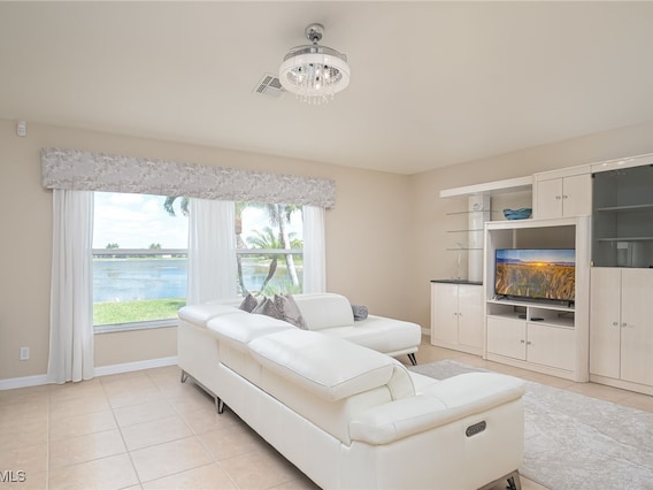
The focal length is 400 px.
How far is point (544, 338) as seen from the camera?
4.38 metres

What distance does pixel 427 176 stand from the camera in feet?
21.4

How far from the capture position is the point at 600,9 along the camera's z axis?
2.27 meters

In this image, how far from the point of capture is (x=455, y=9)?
2248 mm

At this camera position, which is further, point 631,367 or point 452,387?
point 631,367

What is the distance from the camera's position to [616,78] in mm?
3136

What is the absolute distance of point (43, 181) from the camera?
12.8 ft

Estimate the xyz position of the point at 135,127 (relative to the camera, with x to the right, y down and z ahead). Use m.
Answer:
(-1.97, -1.21, 4.11)

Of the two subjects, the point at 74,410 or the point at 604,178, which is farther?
the point at 604,178

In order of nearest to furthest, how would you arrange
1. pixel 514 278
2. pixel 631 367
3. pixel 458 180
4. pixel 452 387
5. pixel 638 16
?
pixel 452 387
pixel 638 16
pixel 631 367
pixel 514 278
pixel 458 180

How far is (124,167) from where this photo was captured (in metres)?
4.30

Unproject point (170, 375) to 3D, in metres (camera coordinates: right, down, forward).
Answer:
(-1.65, 1.38, 4.22)

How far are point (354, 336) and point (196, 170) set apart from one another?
2.63 m

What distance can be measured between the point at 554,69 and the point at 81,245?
4498 mm

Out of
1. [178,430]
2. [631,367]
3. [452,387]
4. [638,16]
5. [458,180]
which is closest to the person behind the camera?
[452,387]

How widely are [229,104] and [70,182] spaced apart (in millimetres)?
1890

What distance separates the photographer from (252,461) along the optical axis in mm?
2450

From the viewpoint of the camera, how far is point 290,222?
5705 mm

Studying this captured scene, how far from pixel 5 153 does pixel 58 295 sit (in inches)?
56.9

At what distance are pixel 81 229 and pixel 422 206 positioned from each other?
480 centimetres

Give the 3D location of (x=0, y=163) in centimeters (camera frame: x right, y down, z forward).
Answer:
(-312, -78, 377)

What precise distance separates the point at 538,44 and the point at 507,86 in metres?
0.65

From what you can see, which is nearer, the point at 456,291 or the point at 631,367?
the point at 631,367
